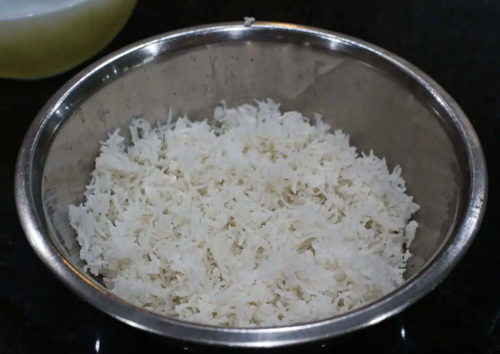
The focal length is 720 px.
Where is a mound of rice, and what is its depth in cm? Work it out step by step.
Position in the image: (244, 219)
Opposite edges: (69, 209), (416, 227)
Apparent size = sqrt((416 - 69)**2 + (227 - 209)**2) = 347 px
Physical size ~ 18.8 cm
Distance from the camera = focal length * physical size / apparent size = 720 * 18.8 / 347 = 39.0 cm
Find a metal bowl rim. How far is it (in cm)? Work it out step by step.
Position in the image: (259, 332)
Opposite edges: (21, 221), (483, 210)
Apparent size = sqrt((483 - 21)**2 + (221 - 210)**2) = 462 px
Physical size ~ 20.5 cm
Distance from the camera = focal length * physical size / apparent size = 720 * 20.5 / 462 = 31.9 cm
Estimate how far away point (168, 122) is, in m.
0.443
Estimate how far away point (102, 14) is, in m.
0.443
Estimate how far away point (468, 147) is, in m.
0.358
